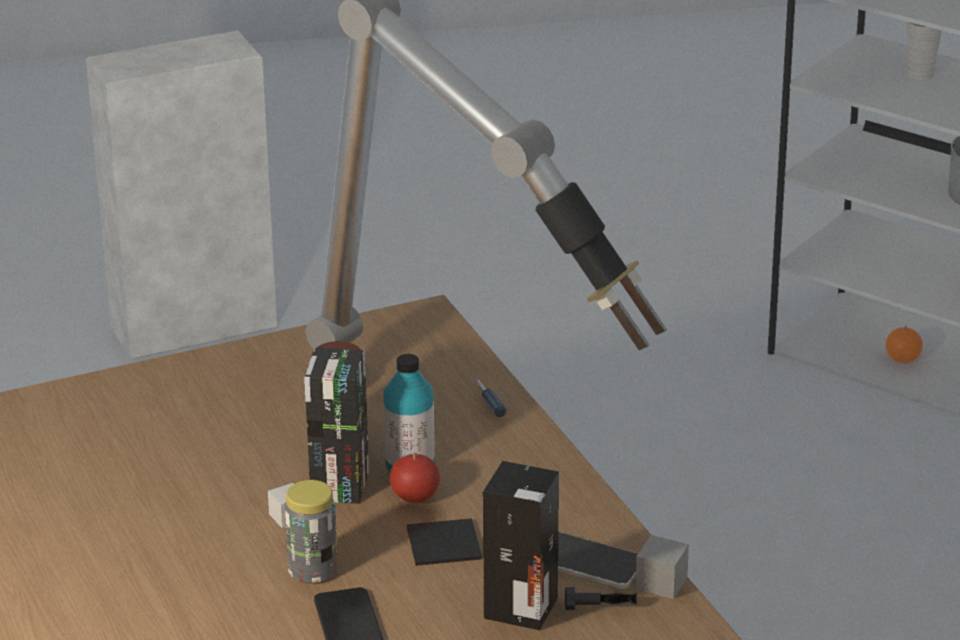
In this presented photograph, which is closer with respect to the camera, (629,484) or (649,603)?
(649,603)

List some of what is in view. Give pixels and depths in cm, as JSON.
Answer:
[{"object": "box", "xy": [337, 421], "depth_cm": 334.2}]

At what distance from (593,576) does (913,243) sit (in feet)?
6.620

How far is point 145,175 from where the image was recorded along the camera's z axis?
4.916 meters

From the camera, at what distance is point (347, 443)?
3357 millimetres

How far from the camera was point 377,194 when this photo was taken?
5711mm

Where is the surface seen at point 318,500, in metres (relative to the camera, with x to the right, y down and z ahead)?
(-0.202, 0.226, 3.195)

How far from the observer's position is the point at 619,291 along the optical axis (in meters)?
5.323

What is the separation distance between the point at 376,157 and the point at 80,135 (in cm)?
70.8

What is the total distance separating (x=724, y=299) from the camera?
5.290 m

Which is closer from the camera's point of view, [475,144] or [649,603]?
[649,603]

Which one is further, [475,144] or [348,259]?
[475,144]

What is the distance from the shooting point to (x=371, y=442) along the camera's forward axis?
3534 mm

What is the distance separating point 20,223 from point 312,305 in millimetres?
758

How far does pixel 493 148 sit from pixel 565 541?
1.713ft

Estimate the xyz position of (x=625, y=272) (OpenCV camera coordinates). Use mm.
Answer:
(184, -60, 3235)

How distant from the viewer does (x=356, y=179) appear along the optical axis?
3439 millimetres

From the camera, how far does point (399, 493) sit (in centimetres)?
338.3
